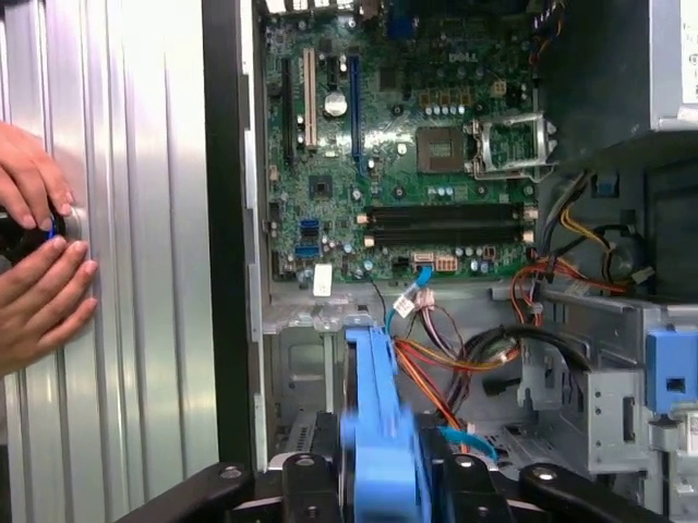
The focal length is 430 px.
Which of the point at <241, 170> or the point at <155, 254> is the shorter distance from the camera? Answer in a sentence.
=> For the point at <241, 170> versus the point at <155, 254>, closer to the camera is the point at <241, 170>.
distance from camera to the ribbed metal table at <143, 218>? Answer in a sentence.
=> From where the picture was taken, the ribbed metal table at <143, 218> is about 416 mm away.
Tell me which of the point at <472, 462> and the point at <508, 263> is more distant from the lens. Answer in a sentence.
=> In this photo, of the point at <472, 462> and the point at <508, 263>, the more distant one is the point at <508, 263>.
